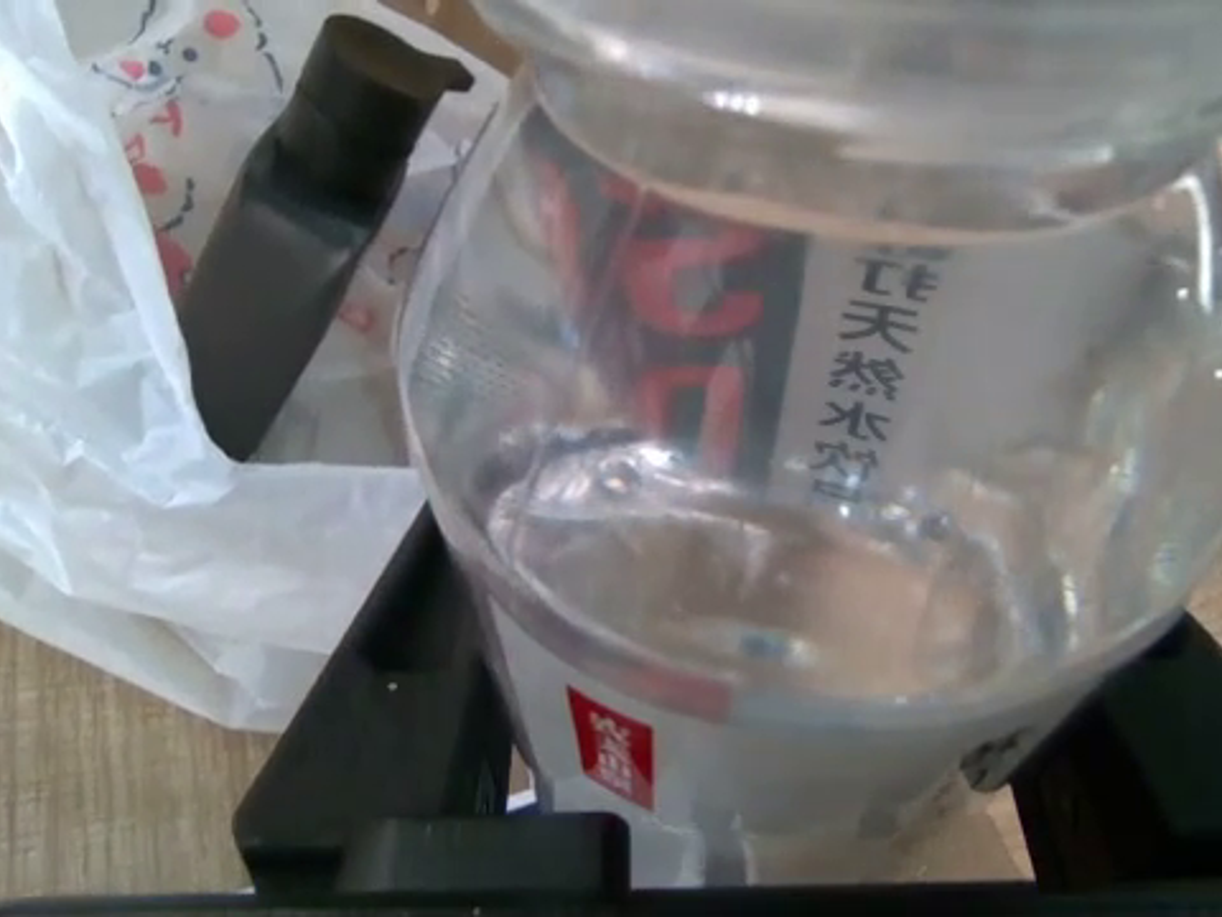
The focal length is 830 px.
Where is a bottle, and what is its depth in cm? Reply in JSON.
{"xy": [324, 166], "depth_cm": 20.8}
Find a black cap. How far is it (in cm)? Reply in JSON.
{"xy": [370, 87], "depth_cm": 19.6}
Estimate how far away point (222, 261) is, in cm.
21.5
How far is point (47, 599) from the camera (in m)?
0.18
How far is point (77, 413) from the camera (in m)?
0.15
